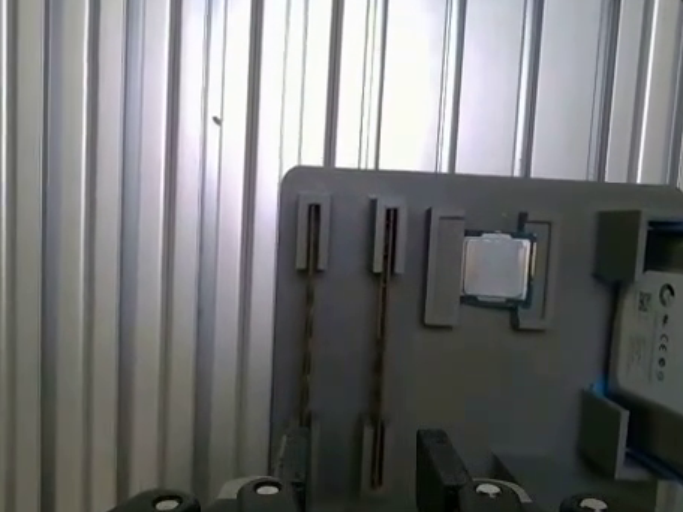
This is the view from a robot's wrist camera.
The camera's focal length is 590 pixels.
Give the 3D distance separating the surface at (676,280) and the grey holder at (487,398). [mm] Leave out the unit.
105

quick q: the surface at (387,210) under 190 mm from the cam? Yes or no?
No.

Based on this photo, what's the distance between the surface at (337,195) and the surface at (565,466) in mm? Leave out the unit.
185

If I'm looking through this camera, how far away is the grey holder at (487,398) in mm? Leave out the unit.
305

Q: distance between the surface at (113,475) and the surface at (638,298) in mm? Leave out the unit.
278

